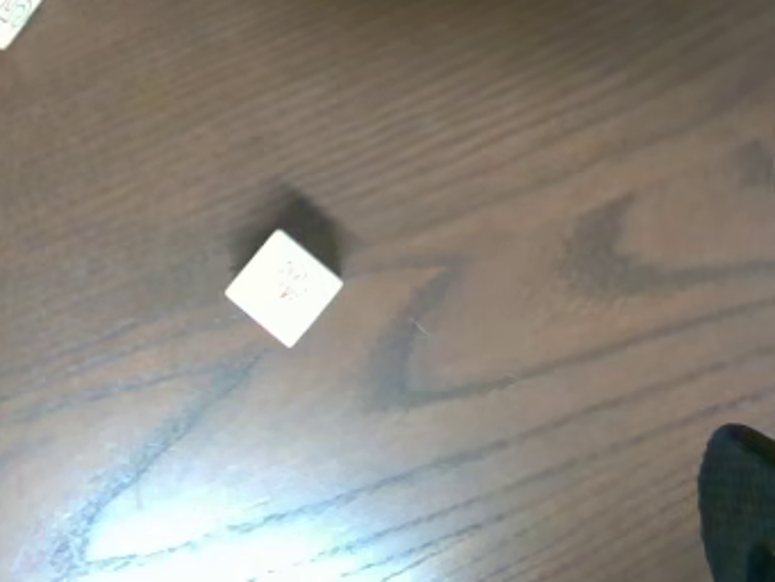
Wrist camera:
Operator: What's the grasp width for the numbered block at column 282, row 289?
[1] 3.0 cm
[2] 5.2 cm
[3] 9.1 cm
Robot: [1]
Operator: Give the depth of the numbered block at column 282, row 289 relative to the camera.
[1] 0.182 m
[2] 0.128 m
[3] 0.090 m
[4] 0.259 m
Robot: [4]
